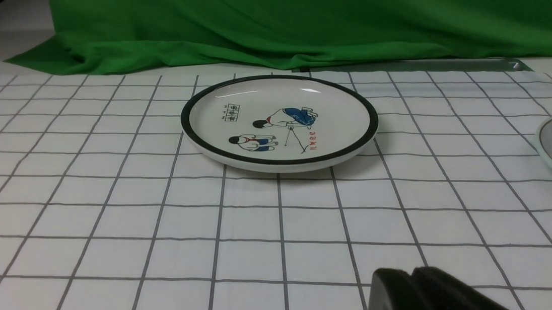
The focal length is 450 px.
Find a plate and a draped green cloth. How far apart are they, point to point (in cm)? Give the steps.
Plate: pixel (271, 124), depth ≈ 46.2 cm
Draped green cloth: pixel (119, 35), depth ≈ 61.6 cm
Difference across the image ≈ 23.7 cm
Depth difference = 61.6 - 46.2 = 15.4 cm
Straight-line distance = sqrt(difference across the image^2 + depth difference^2) = sqrt(23.7^2 + 15.4^2) = 28.3 cm
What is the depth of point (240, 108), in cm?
48.9
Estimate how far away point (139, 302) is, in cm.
28.9
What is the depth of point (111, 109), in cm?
51.1
